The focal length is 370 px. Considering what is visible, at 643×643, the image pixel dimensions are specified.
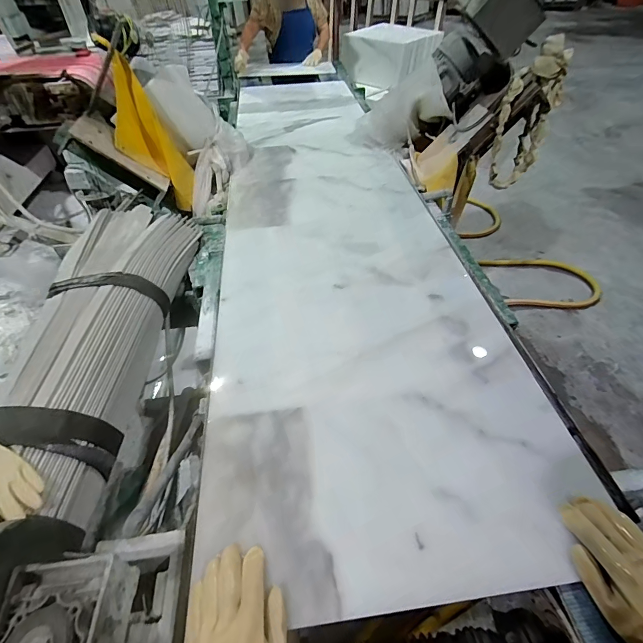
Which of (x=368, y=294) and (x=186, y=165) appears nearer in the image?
(x=368, y=294)

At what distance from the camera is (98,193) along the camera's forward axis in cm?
185.5

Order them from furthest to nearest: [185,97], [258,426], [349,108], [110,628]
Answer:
[349,108] → [185,97] → [258,426] → [110,628]

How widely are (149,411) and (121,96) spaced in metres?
0.97

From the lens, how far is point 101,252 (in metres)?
1.02

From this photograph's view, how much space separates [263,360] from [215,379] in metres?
0.10

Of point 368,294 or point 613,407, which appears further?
point 613,407

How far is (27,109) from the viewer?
208.7 cm

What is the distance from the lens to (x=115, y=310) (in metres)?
0.89

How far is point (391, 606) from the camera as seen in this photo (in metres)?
0.46

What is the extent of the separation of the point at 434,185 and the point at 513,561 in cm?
112.1

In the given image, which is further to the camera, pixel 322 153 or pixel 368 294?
pixel 322 153

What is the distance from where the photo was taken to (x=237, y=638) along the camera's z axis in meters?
0.41

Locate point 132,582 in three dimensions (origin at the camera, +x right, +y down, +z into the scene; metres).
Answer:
(-0.250, 0.346, 0.484)

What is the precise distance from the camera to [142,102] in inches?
45.17

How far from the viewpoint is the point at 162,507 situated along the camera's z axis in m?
0.76

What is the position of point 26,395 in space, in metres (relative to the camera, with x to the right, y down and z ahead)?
(-0.608, 0.153, 0.753)

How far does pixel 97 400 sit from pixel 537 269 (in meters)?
2.02

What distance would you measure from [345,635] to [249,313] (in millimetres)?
597

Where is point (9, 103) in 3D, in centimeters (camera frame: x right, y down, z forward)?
(-173.8, -121.3, 203.4)

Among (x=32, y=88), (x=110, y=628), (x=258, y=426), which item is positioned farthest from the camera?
(x=32, y=88)

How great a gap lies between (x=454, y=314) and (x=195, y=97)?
1173 mm

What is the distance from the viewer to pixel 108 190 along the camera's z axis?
1883 mm
